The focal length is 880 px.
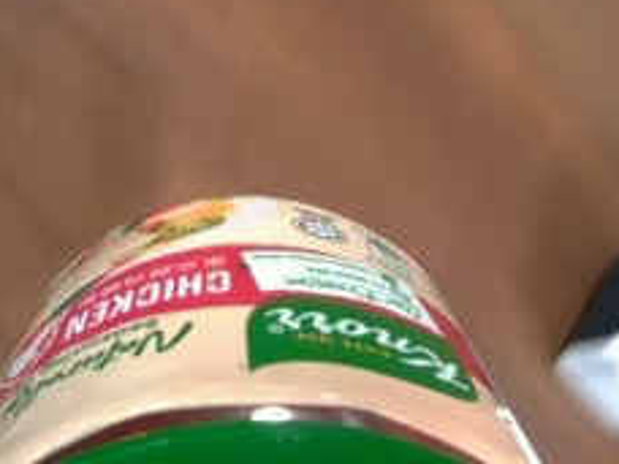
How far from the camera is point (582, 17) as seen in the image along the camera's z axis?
580mm

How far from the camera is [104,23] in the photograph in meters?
0.469

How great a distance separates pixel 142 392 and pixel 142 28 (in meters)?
0.433

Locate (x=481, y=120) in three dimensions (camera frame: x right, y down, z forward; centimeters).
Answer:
(11.5, -7.5, 60.0)

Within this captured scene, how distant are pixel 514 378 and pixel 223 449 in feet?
1.779

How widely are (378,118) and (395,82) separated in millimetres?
28

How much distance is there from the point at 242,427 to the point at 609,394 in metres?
0.564

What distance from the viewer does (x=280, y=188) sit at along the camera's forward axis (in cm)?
51.2

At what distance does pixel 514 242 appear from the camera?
600 millimetres

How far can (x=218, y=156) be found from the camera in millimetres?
493

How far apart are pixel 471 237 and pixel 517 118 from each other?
0.098 meters

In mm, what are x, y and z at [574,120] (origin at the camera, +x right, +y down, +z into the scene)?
(189, -80, 645)

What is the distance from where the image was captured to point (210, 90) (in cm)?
49.6

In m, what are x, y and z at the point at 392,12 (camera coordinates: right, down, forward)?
(0.053, -0.142, 0.572)

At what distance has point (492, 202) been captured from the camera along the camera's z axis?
594 mm

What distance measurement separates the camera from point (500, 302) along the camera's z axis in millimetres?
587

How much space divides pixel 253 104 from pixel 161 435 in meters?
0.452

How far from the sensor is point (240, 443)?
6.6 centimetres
